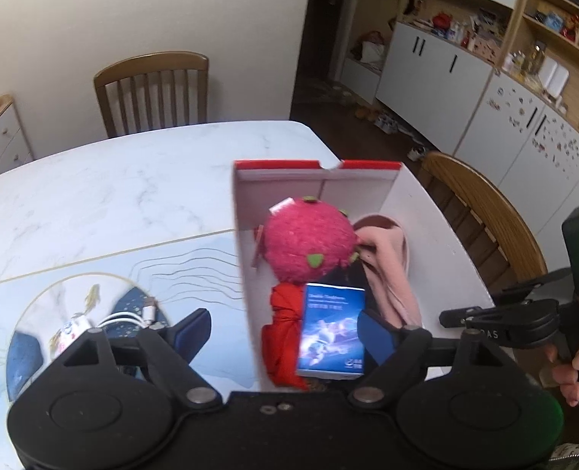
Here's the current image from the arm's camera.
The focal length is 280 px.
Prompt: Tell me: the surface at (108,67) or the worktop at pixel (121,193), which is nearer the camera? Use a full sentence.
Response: Comparing the surface at (108,67) and the worktop at pixel (121,193), the smaller distance from the camera belongs to the worktop at pixel (121,193).

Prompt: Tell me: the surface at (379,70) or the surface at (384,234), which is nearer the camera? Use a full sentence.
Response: Comparing the surface at (379,70) and the surface at (384,234), the smaller distance from the camera belongs to the surface at (384,234).

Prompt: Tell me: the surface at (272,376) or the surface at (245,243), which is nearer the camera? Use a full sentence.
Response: Comparing the surface at (272,376) and the surface at (245,243), the smaller distance from the camera belongs to the surface at (272,376).

